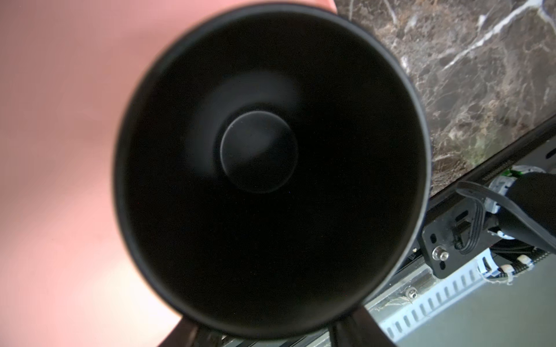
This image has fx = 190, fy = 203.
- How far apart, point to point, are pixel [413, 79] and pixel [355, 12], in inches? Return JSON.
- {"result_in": 3}
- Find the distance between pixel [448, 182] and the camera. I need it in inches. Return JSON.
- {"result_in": 8}
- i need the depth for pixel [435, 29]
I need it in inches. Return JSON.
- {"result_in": 6}
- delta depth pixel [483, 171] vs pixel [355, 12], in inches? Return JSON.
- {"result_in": 2}
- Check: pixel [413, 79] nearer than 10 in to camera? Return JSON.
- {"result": true}
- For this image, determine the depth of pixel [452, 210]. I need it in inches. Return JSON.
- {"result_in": 7}
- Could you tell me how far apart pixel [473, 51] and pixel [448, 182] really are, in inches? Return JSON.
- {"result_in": 4}
